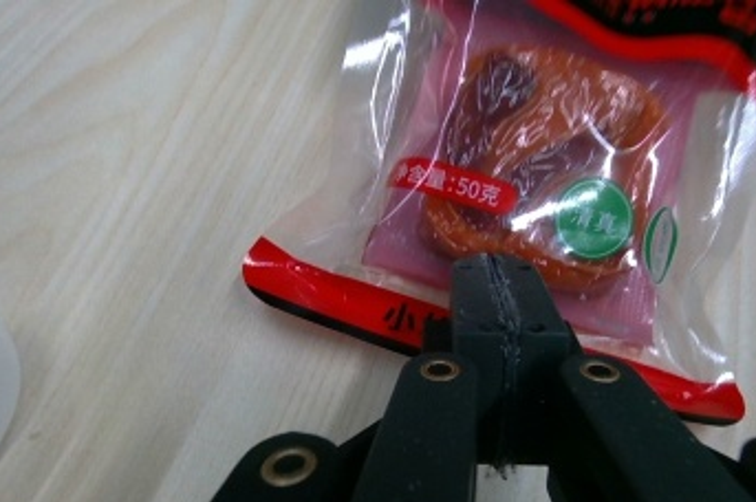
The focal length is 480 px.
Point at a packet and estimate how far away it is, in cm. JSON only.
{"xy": [508, 150], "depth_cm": 11.7}
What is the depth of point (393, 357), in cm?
11.0
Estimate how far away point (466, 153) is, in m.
0.113
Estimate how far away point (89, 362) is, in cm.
10.3
